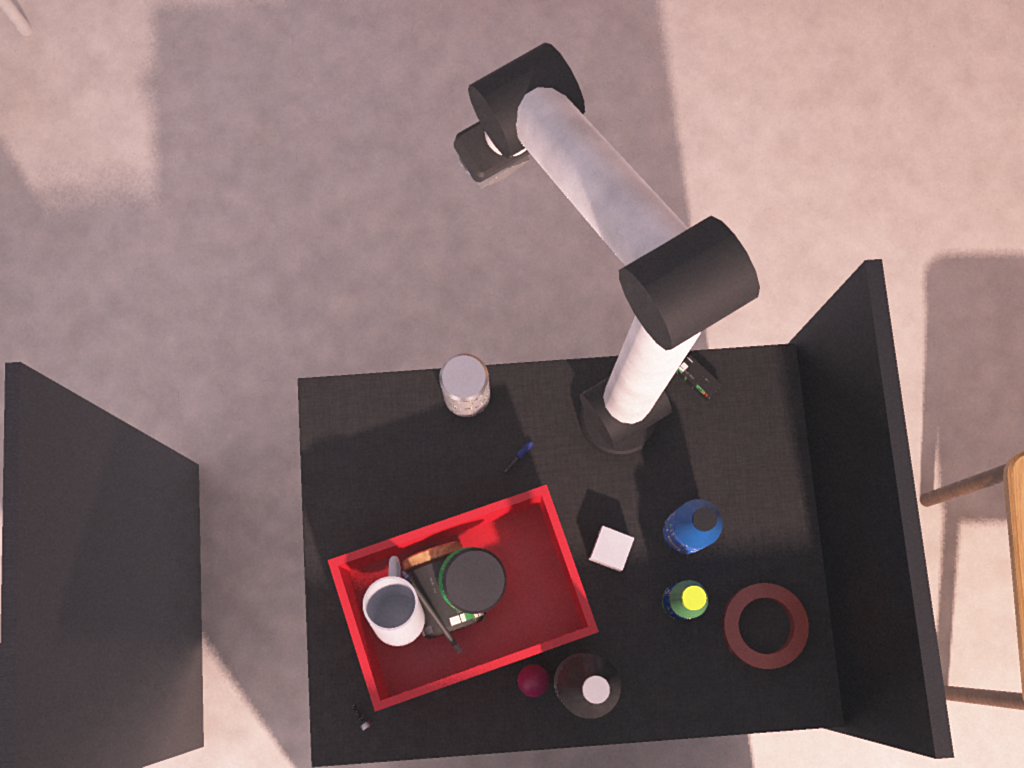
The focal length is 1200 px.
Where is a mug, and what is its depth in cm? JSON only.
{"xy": [394, 608], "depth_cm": 157.3}
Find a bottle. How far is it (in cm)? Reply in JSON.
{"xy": [587, 685], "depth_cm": 133.9}
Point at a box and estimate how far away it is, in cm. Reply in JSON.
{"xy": [698, 377], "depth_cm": 170.0}
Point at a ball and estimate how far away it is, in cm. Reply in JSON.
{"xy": [533, 680], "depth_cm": 159.1}
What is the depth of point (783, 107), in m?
2.624
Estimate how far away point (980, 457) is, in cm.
246.1
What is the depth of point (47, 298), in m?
2.530
